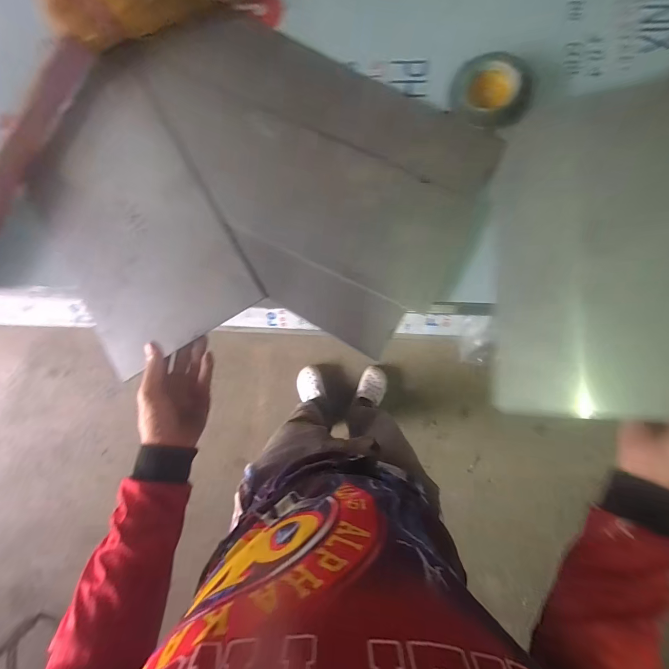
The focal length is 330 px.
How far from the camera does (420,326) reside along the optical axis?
4.115 ft

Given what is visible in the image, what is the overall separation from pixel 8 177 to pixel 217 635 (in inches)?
22.70

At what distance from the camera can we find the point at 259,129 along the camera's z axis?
0.44 m

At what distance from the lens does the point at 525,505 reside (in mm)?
1234

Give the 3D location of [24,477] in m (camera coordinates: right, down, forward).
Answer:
(-1.344, 0.620, 1.421)

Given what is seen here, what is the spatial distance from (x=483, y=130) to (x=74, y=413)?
1.84 metres

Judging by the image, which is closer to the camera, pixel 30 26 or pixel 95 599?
pixel 95 599

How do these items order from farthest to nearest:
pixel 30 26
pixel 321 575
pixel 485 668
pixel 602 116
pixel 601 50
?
pixel 30 26 → pixel 601 50 → pixel 602 116 → pixel 321 575 → pixel 485 668

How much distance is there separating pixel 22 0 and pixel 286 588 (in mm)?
858

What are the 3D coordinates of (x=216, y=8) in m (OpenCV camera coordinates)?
(-0.155, -0.429, 0.431)

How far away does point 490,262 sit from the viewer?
40.0 centimetres

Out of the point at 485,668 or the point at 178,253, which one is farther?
the point at 178,253

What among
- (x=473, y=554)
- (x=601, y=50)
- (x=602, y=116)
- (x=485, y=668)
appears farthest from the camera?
(x=473, y=554)

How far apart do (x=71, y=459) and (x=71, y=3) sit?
64.38 inches

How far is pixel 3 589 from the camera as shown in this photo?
1431mm

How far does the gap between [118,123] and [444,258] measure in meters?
0.48

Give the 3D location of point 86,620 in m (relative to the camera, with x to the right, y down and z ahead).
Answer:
(-0.236, 0.272, 0.312)

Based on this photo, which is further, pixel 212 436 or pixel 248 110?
pixel 212 436

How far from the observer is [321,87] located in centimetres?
42.4

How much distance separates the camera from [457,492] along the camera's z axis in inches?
53.06

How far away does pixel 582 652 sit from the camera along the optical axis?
30.3 centimetres

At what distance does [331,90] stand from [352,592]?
20.76 inches

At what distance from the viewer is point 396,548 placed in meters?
0.26
